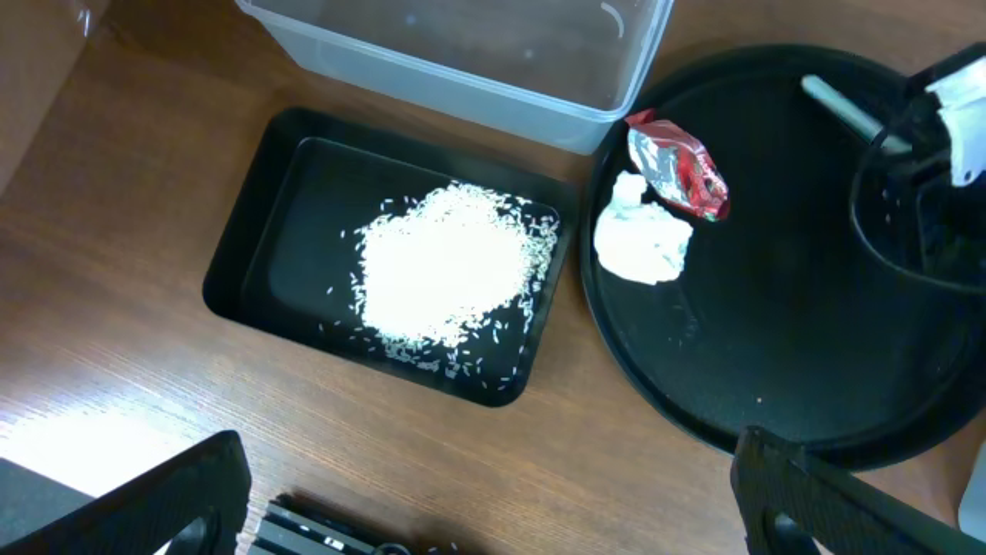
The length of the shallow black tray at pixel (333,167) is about 27.3cm.
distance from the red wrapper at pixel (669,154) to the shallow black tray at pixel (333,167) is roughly 29.0cm
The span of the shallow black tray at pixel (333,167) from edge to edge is 19.4cm.
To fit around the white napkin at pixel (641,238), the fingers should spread 7.5cm.
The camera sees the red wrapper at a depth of 40.8cm.
